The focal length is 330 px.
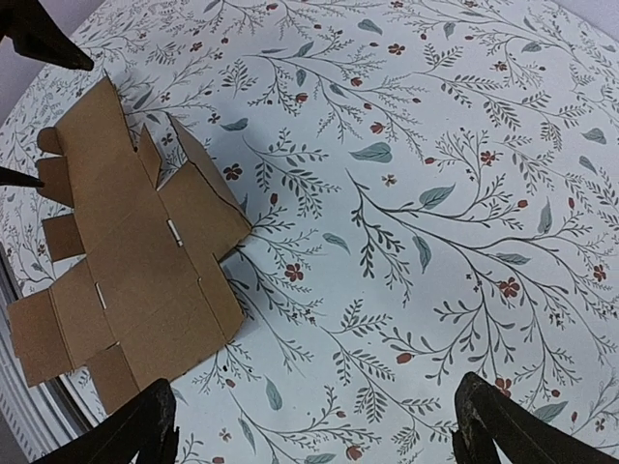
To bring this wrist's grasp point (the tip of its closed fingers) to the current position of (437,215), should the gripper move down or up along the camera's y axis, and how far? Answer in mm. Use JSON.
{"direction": "up", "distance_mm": 64}

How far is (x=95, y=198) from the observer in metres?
0.304

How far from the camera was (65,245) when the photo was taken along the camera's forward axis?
0.910 feet

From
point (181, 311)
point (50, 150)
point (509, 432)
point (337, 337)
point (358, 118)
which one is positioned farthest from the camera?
point (50, 150)

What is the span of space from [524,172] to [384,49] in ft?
0.583

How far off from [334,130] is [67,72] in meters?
0.494

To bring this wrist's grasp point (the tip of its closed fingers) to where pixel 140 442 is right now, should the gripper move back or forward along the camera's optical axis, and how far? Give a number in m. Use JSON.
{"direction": "back", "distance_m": 0.023}

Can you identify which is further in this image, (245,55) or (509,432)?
(245,55)

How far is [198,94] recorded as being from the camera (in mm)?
317

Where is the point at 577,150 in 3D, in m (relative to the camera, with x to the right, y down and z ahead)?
(0.243, -0.073, 0.226)

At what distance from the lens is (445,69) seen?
272 mm

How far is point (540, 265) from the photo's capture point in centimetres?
21.0

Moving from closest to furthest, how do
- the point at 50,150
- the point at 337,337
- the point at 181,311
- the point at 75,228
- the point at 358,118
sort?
the point at 337,337 < the point at 181,311 < the point at 358,118 < the point at 75,228 < the point at 50,150

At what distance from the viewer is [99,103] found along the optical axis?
0.347 metres

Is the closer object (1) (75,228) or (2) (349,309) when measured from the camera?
(2) (349,309)

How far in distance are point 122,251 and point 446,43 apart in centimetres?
38.2

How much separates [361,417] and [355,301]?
86 mm

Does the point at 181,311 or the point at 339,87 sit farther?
the point at 339,87

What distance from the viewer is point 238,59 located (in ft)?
1.054

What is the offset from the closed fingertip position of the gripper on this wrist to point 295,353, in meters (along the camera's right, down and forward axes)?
(-0.013, 0.037, 0.135)

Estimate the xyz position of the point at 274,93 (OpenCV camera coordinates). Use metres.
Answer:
(-0.035, -0.131, 0.297)

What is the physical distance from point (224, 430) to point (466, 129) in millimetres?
317

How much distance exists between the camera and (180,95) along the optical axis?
0.323m

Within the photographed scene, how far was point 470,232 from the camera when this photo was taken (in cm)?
22.9

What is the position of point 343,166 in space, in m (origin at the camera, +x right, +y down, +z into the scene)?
(0.026, -0.051, 0.262)

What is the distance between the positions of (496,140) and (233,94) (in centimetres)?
25.1

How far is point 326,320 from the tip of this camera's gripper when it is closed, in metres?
0.139
